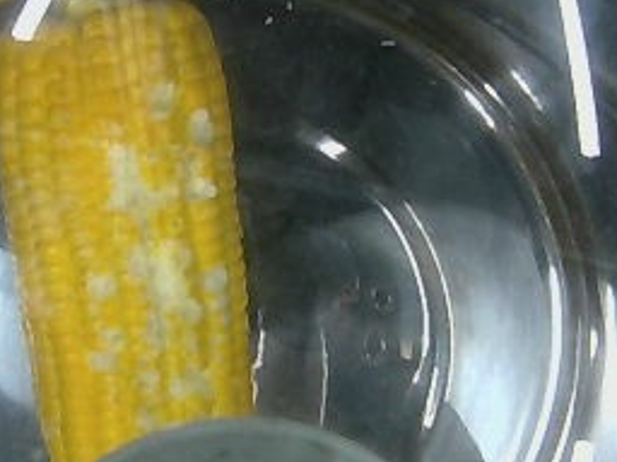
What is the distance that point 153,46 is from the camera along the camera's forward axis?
21.7cm

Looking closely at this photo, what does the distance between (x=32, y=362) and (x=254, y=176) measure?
0.075m

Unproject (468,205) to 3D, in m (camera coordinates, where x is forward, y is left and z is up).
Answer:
(0.274, -0.037, 0.006)

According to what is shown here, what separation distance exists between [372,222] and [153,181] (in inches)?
3.10

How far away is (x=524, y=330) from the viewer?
283 millimetres

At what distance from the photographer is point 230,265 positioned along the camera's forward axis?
0.240 m

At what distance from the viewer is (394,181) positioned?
278 mm

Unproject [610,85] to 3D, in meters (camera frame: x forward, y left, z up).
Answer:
(0.213, -0.054, 0.027)

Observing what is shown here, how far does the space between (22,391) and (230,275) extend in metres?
0.080

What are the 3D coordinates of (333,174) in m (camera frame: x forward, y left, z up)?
(0.280, -0.006, 0.014)

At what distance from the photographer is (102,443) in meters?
0.235

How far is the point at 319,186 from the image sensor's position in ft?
0.928

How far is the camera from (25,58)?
211 mm

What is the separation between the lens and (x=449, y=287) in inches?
11.36

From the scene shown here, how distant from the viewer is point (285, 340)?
29.7 centimetres
